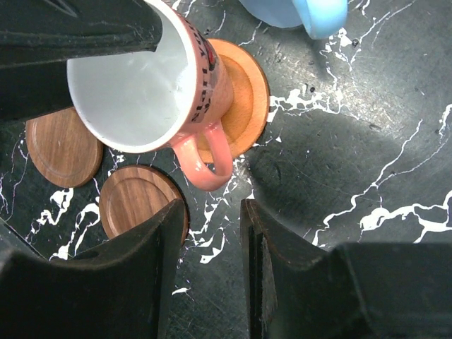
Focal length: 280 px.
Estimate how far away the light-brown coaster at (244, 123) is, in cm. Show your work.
Real span ≈ 7.0 cm
Edges: (235, 45), (251, 146)
Span in the image = √((251 − 235)² + (146 − 45)²) = 102 px
Distance = focal length × real span ÷ span in the image = 280 × 7.0 ÷ 102 = 19.2 cm
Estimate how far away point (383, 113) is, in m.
0.175
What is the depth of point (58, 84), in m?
0.146
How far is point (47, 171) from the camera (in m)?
0.268
